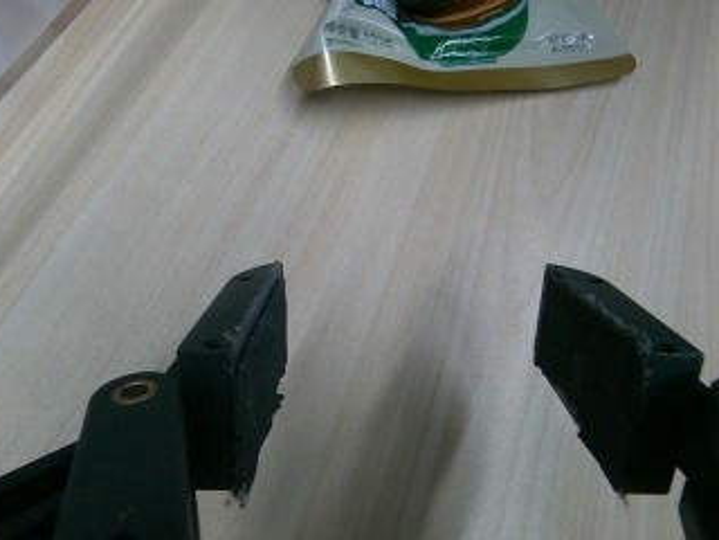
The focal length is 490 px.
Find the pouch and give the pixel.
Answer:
(468, 50)

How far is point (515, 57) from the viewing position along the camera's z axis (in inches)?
6.59

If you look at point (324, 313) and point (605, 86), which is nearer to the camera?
point (324, 313)

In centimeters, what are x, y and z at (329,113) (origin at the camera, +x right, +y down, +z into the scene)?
(-0.9, -4.9, 15.2)

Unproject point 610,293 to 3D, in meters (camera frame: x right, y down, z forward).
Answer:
(0.044, 0.004, 0.084)

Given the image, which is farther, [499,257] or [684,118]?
[684,118]

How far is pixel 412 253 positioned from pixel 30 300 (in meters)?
0.097

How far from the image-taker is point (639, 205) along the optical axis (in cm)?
15.4

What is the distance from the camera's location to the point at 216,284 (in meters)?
0.126

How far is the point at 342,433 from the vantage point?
11.7cm

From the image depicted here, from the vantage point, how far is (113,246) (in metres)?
0.127

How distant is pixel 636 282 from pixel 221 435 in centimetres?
12.8

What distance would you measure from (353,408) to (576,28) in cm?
16.4

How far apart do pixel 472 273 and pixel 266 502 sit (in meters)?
0.079

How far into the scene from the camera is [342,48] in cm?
14.1

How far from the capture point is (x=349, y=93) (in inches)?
6.13

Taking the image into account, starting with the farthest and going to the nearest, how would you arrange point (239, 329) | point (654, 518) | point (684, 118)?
1. point (684, 118)
2. point (654, 518)
3. point (239, 329)

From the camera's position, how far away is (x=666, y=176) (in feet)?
0.527
